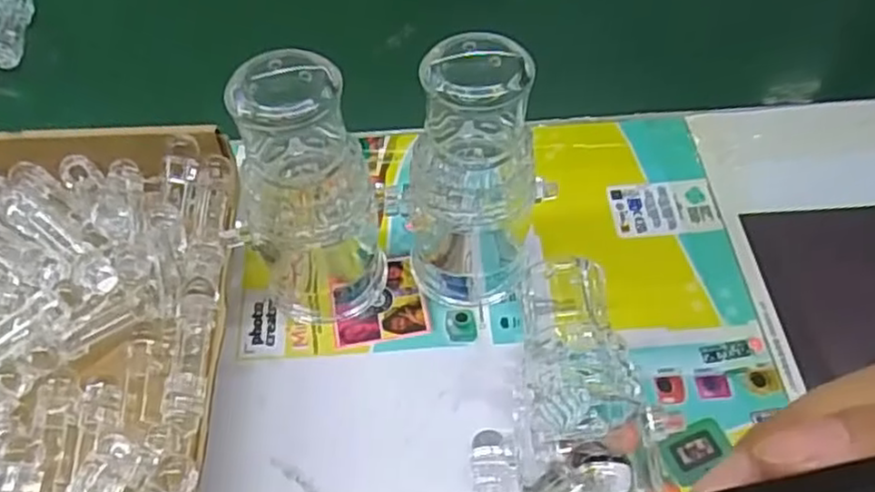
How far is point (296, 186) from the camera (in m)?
0.378
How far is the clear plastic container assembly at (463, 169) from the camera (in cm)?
41.9
